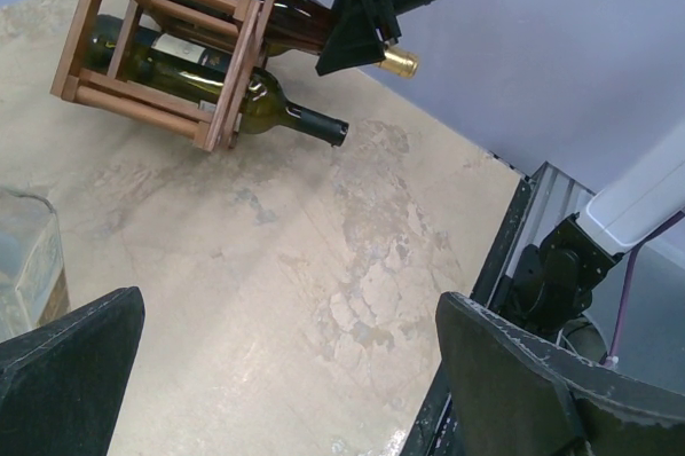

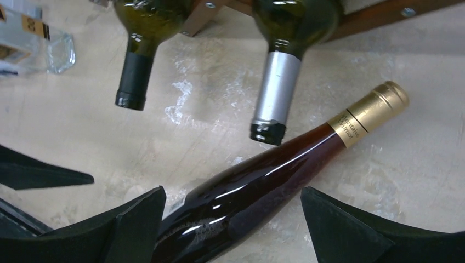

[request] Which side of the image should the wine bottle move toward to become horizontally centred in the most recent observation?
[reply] Right.
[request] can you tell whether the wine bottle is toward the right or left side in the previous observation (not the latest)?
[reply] Left.
